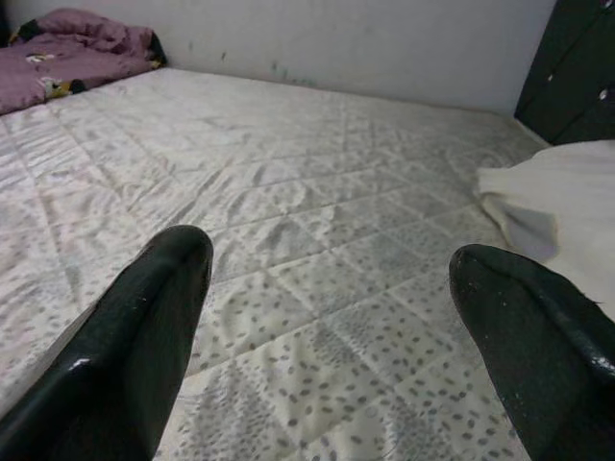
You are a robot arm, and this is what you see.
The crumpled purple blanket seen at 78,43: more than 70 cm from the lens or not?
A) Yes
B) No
A) Yes
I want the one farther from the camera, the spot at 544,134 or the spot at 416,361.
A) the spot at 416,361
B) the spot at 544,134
B) the spot at 544,134
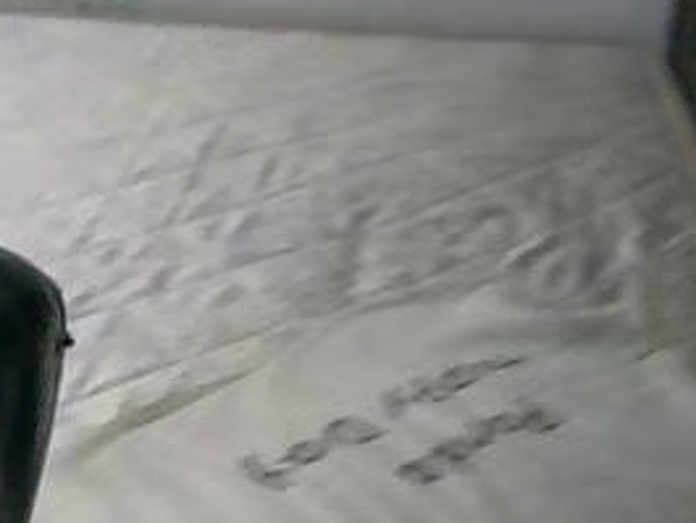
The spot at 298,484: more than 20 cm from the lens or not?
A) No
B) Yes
B) Yes
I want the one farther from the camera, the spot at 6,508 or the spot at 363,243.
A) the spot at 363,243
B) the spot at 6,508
A) the spot at 363,243
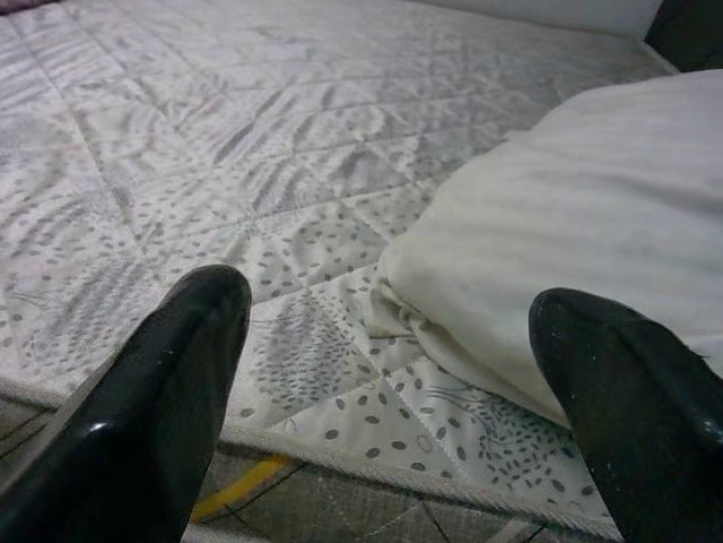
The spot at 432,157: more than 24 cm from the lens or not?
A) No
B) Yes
B) Yes
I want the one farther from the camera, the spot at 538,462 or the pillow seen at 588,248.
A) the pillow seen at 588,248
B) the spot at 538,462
B) the spot at 538,462
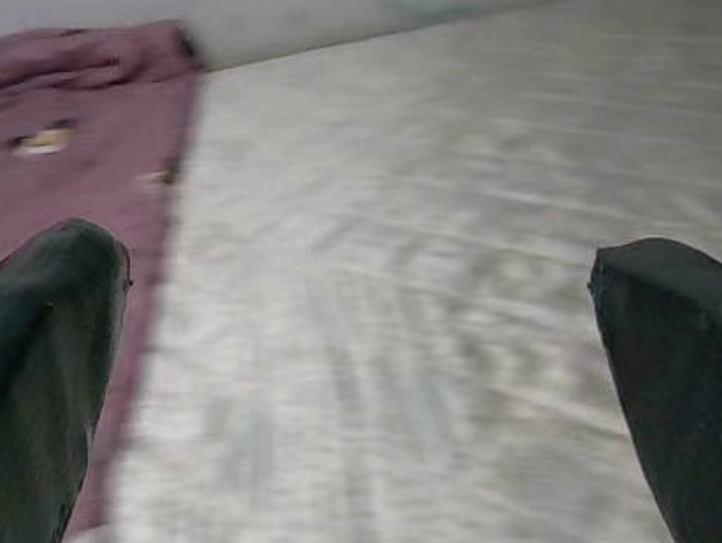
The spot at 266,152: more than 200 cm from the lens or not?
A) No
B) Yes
A) No
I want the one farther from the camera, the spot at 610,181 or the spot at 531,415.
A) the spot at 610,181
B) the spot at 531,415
A) the spot at 610,181
